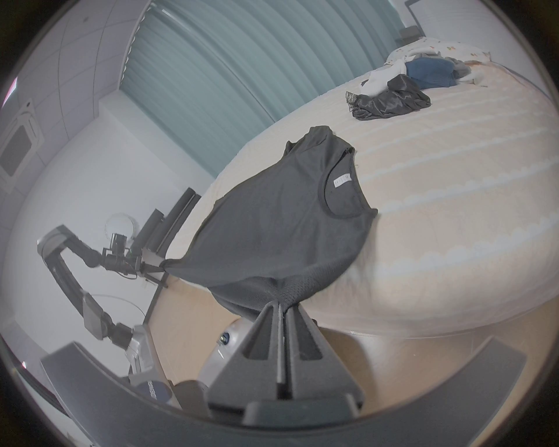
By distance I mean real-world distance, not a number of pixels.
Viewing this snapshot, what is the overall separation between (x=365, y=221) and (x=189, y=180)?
8.982ft

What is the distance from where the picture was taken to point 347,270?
15.7 cm

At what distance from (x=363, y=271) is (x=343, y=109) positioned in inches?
23.84

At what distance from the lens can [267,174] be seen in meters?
0.481

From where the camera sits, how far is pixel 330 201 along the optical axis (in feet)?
0.779

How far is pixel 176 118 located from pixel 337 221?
2.666 metres

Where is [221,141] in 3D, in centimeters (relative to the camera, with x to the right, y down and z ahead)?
(-82.7, -117.5, 192.1)

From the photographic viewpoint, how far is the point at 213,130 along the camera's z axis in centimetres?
178.8

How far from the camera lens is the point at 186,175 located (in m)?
2.218

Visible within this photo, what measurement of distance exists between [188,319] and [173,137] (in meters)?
2.619

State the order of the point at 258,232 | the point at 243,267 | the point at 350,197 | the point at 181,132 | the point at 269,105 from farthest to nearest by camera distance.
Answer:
the point at 181,132, the point at 269,105, the point at 258,232, the point at 243,267, the point at 350,197

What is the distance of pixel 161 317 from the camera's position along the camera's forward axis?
4.789ft

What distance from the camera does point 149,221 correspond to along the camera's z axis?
177.1 centimetres

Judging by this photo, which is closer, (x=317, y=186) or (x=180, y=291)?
(x=317, y=186)

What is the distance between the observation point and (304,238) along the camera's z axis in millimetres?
212

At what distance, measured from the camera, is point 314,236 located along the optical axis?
0.666 feet

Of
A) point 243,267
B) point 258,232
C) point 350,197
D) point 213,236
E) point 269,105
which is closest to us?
point 350,197

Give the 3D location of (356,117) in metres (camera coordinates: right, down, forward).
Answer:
(0.225, -0.308, 0.351)

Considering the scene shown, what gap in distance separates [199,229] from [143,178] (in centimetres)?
226.3

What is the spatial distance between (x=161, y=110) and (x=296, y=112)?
85.31 inches

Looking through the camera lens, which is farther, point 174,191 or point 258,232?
point 174,191

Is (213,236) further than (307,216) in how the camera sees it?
Yes

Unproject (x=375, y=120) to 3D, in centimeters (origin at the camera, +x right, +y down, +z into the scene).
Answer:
(24.5, -26.0, 29.7)
